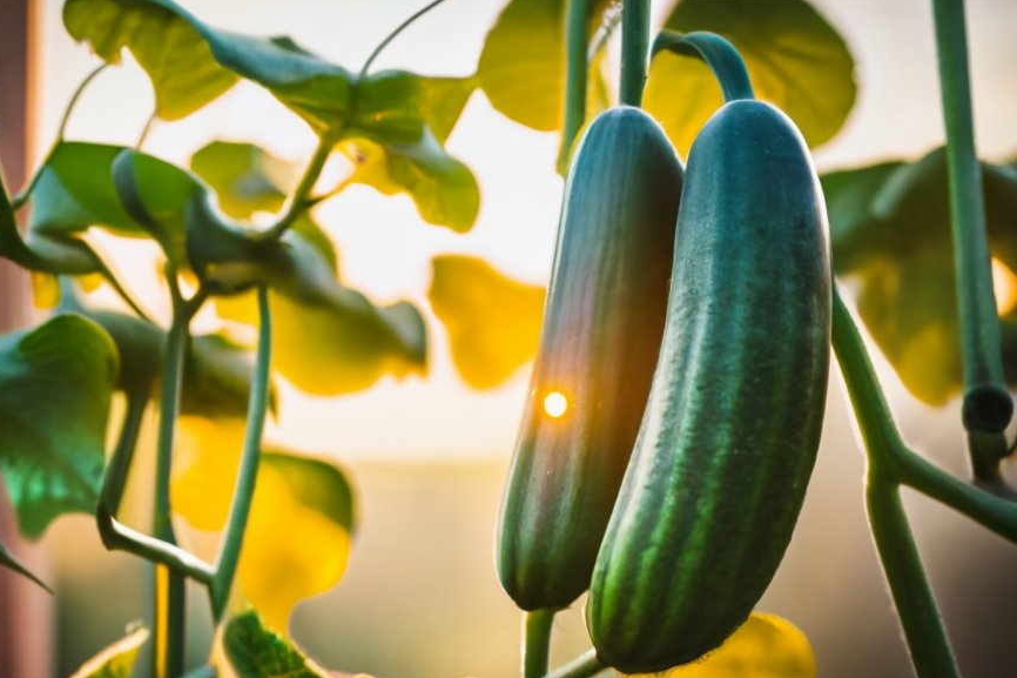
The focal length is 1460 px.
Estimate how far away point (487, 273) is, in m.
0.64
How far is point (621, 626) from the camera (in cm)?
35.2
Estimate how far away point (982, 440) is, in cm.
47.1
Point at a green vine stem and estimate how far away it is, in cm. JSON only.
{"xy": [160, 502], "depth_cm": 52.5}
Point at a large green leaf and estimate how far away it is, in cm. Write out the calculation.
Location: (40, 413)
Opposite edges: (29, 331), (47, 527)
Apparent size = sqrt((47 - 29)^2 + (527 - 331)^2) = 197 px
Real size ≈ 7.6 cm
Depth = focal length * real size / apparent size = 1460 * 7.6 / 197 = 56.3 cm
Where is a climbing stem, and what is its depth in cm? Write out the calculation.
Location: (247, 465)
Opposite edges: (217, 623), (268, 290)
Apparent size = sqrt((268 - 217)^2 + (623 - 290)^2) = 337 px
Real size ≈ 11.9 cm
Depth = focal length * real size / apparent size = 1460 * 11.9 / 337 = 51.6 cm
